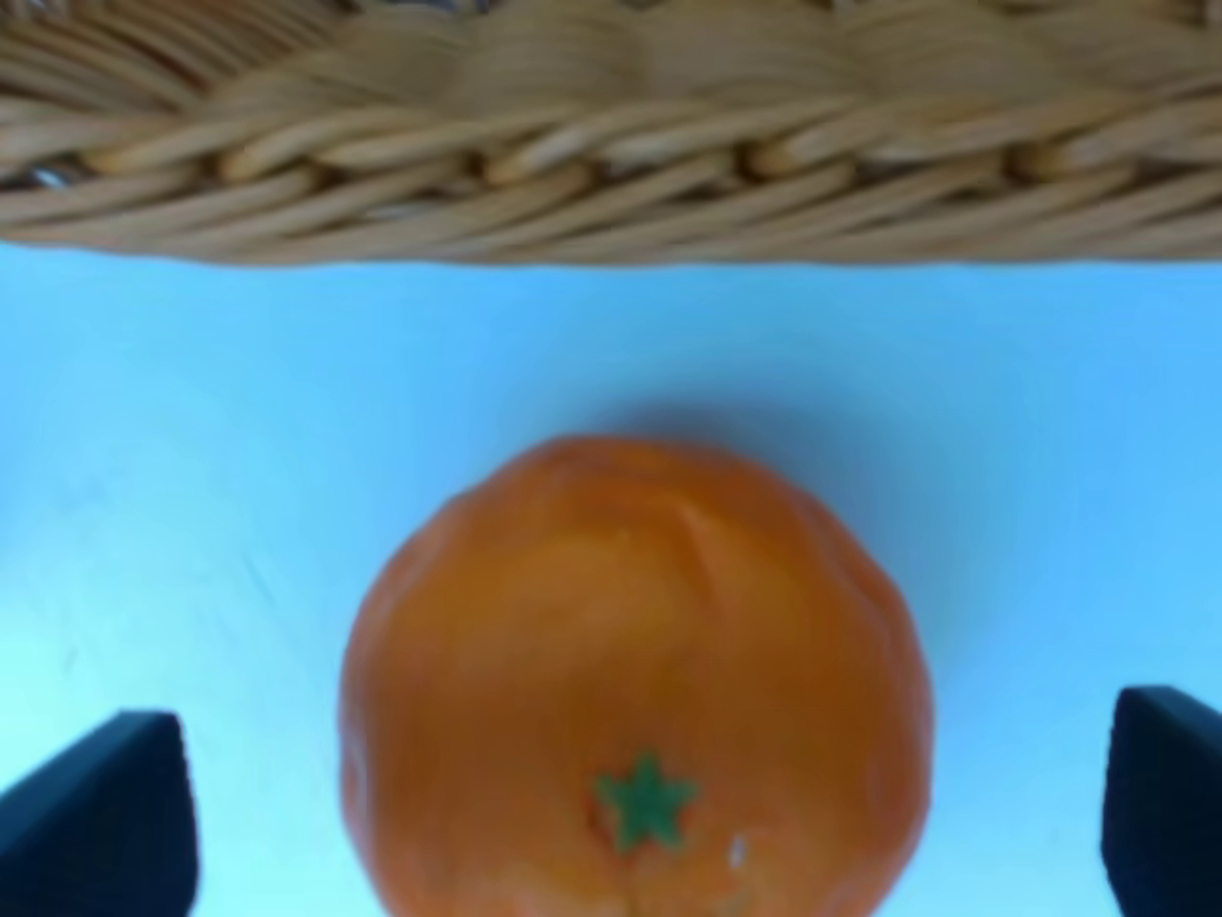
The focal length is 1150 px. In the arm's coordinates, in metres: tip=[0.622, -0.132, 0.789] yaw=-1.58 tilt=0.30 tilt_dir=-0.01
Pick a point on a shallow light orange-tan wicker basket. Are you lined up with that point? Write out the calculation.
Shallow light orange-tan wicker basket: at (252, 132)
Spot straight below the gripper: (652, 761)
Error right in the image: about -0.037 m
Error up in the image: about 0.063 m
Image right, in the arm's axes = (cos(yaw), sin(yaw)) = (cos(-1.58), sin(-1.58)) = (-0.009, -1.000)
Image up, in the arm's axes = (-sin(yaw), cos(yaw)) = (1.000, -0.009)
Move = error right * image right + error up * image up = -0.037 * (-0.009, -1.000) + 0.063 * (1.000, -0.009) = (0.063, 0.036) m
Goal = tip + move = (0.622, -0.132) + (0.063, 0.036) = (0.685, -0.096) m
Length of the move = sqrt(0.063^2 + 0.036^2) = 0.073 m
Lined up (within 0.02 m)? 0.073 >= 0.02, so no
